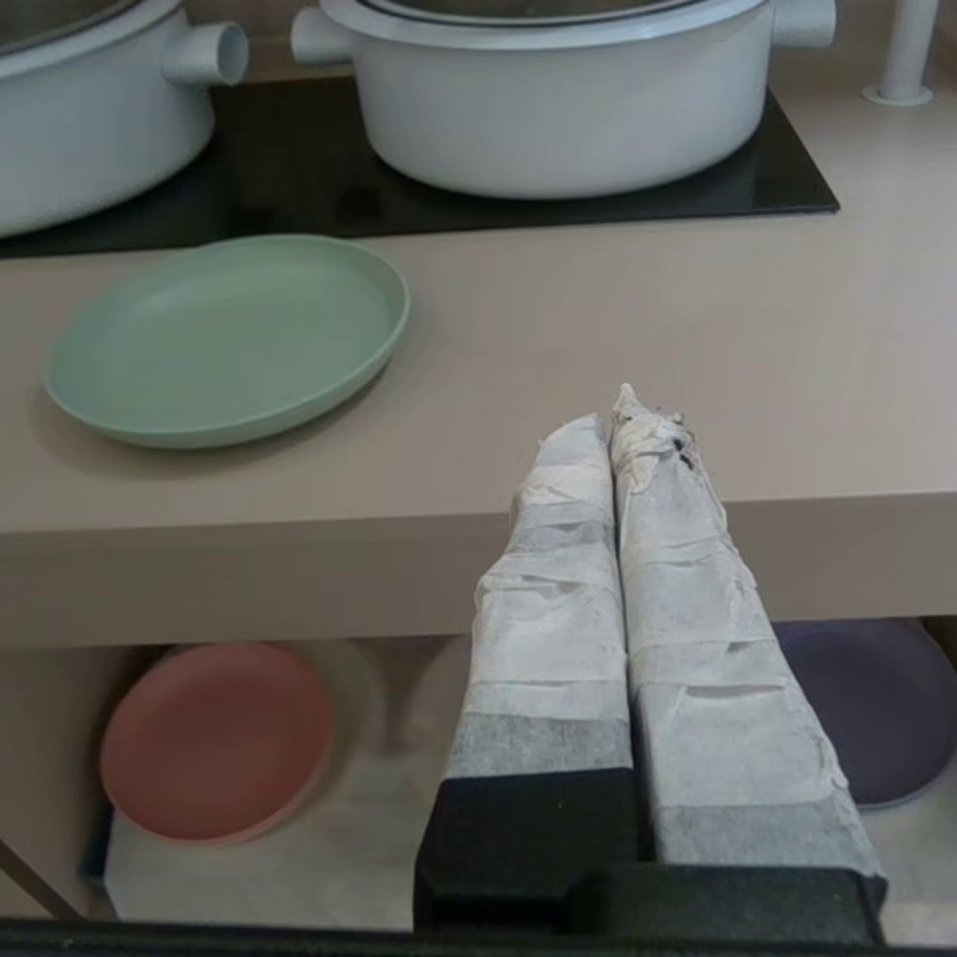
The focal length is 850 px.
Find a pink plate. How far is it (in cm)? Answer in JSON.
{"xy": [217, 741], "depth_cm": 74.6}
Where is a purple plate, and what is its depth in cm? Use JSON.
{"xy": [873, 705], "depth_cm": 71.4}
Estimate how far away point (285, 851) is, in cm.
69.1
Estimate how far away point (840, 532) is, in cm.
37.1
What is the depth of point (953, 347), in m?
0.428
